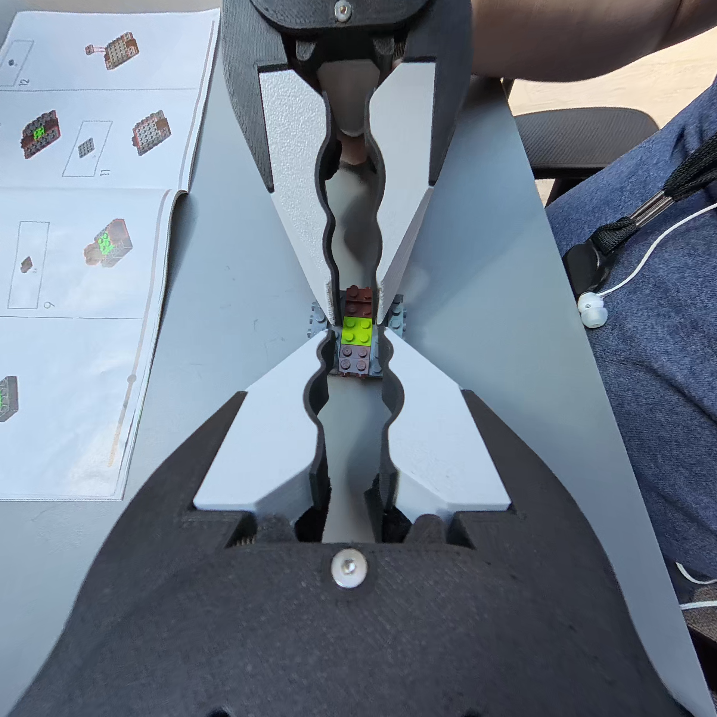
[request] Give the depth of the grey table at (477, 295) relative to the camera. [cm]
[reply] Maybe 18.4 cm.
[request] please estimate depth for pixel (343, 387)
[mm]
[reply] Looks like 167 mm.
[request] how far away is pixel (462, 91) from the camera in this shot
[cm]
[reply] Depth: 11.5 cm.
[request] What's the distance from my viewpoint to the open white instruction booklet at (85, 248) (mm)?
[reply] Estimated at 184 mm.
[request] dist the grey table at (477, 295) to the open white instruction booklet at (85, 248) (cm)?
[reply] I'd say 24.1 cm.
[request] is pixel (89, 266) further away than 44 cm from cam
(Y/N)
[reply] N.
